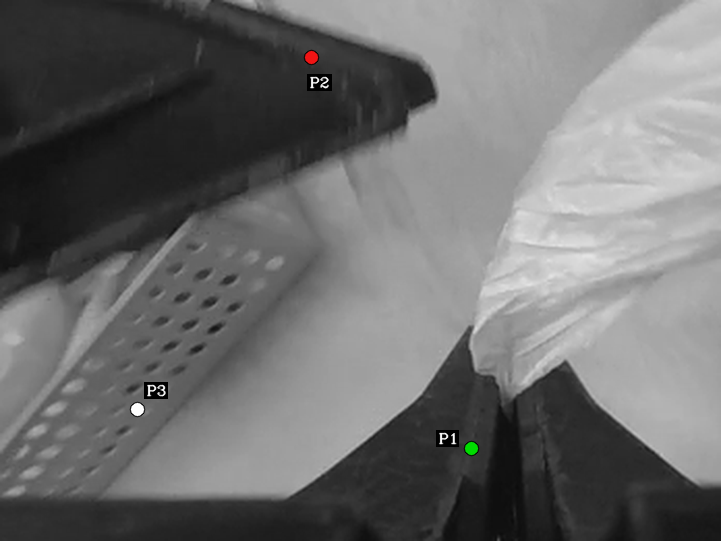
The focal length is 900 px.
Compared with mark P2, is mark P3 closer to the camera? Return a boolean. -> false
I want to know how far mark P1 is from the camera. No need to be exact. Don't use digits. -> nine centimetres
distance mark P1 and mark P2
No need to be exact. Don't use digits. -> ten centimetres
